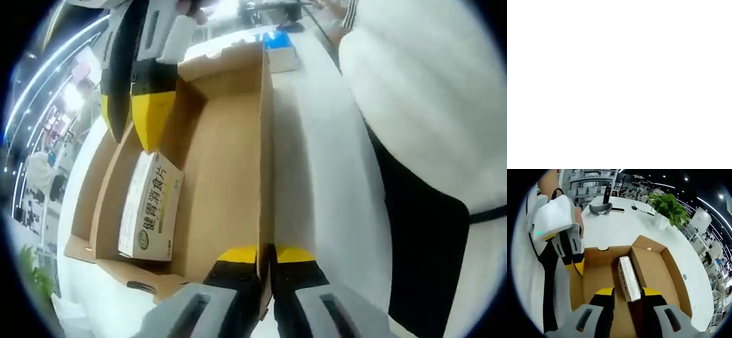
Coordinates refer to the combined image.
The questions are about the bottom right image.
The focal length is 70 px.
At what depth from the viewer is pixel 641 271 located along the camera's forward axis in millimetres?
157

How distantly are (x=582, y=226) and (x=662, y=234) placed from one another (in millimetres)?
533

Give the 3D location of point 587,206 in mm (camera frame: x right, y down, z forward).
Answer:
(-376, -478, 543)

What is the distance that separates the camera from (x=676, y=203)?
1.107ft

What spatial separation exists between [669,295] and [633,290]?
4.64 inches

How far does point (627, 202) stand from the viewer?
0.921 meters

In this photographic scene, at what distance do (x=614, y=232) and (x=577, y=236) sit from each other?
0.263 metres

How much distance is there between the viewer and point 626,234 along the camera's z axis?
377 millimetres

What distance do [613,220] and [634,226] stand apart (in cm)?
14.7

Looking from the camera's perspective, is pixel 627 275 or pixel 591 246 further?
pixel 591 246

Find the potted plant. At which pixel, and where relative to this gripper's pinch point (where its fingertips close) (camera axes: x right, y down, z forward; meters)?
(669,206), offset (0.298, -0.392, 0.240)

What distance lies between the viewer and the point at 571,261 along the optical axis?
13.5cm

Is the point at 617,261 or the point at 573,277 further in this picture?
the point at 617,261

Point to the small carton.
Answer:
(628, 278)

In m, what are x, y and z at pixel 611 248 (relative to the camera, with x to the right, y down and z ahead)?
(-0.034, -0.016, 0.181)

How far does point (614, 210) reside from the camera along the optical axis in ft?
1.791

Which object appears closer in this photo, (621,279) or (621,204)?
(621,279)

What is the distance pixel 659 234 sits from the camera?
1.608 feet

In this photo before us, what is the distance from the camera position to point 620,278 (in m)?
0.216

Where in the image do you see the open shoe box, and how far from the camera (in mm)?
(661, 274), 196 mm
